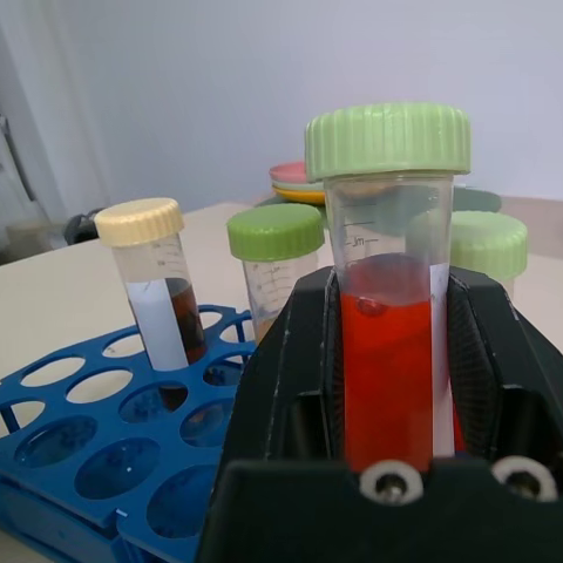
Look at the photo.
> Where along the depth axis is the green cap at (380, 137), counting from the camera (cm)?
7.4cm
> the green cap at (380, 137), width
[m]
0.011m
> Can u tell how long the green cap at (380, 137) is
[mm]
29mm
